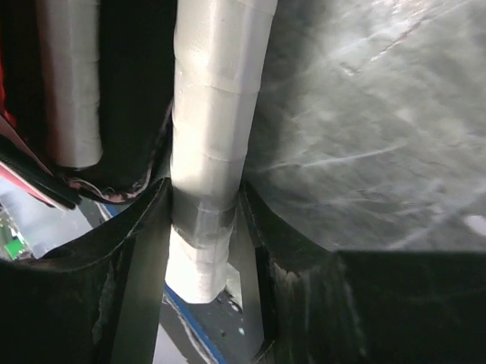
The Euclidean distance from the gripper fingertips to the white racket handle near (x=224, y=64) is 6cm.
